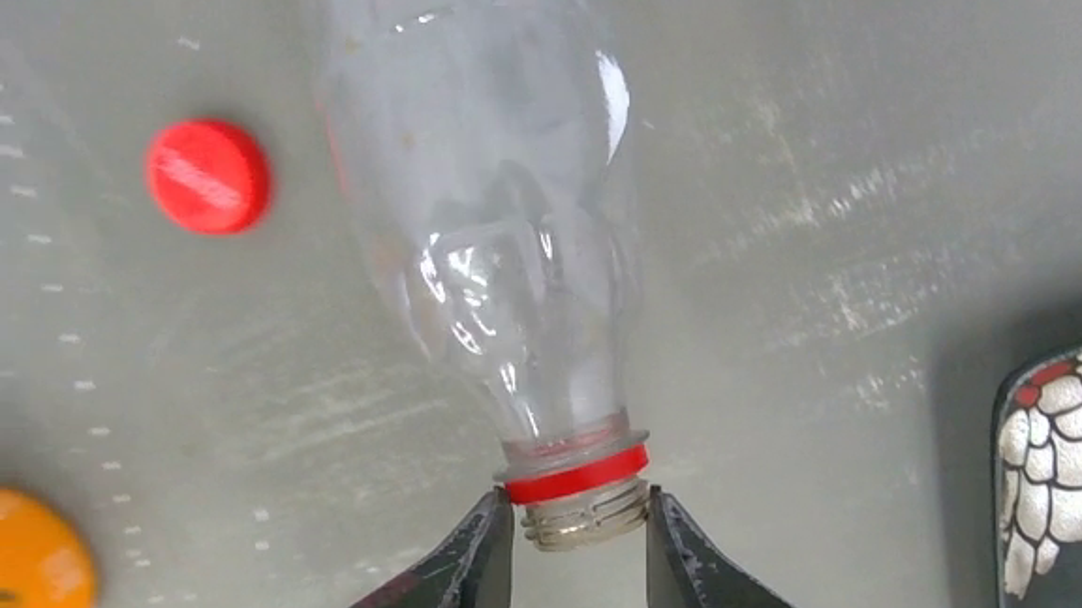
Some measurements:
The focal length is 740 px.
If the red cap at x=207, y=166 were picked up and set down at the bottle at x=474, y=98, which way would it have moved across the image: left or right?
(A) left
(B) right
B
Is the 0.5 inches finger gap wide enough to fit the red cap at x=207, y=166?
(A) Yes
(B) No
B
